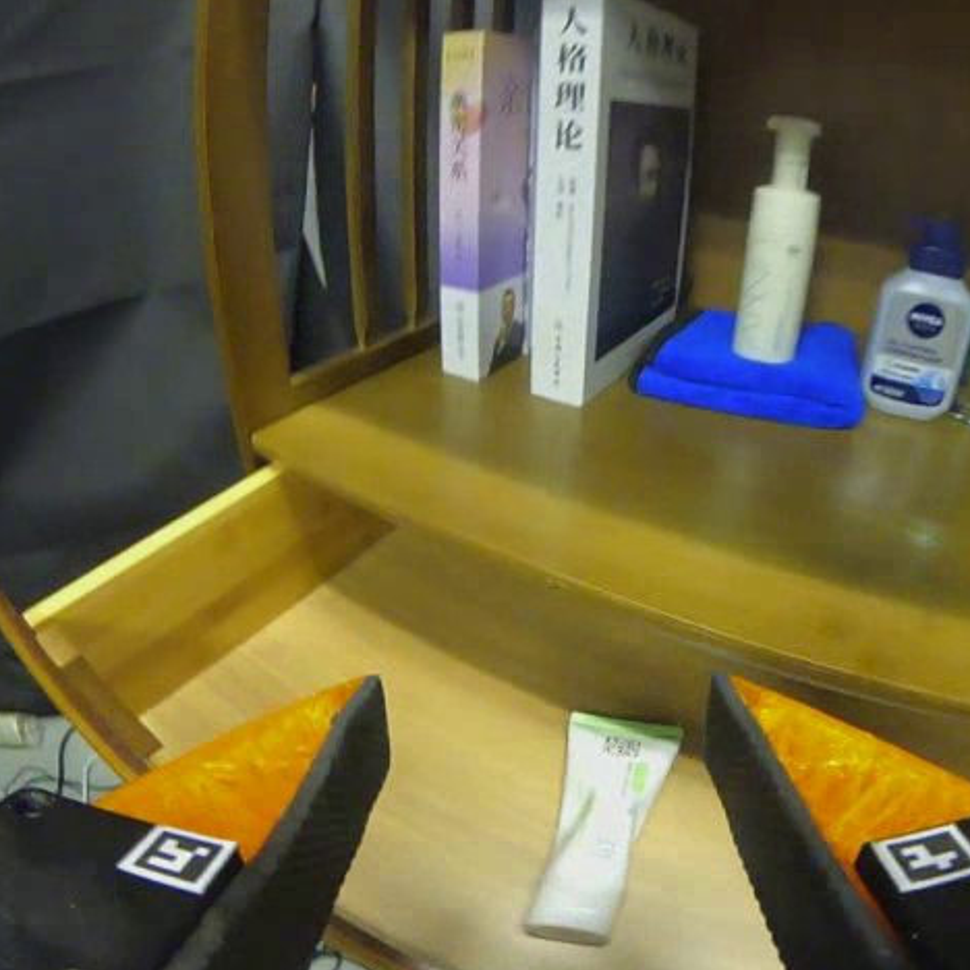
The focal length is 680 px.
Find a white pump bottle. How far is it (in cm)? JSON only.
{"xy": [788, 204], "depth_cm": 39.5}
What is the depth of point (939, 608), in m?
0.23
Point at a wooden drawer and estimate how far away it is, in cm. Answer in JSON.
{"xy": [272, 597], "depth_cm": 34.2}
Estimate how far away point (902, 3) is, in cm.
36.8
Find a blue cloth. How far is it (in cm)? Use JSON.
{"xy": [799, 390], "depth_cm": 37.6}
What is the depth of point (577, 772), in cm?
26.9
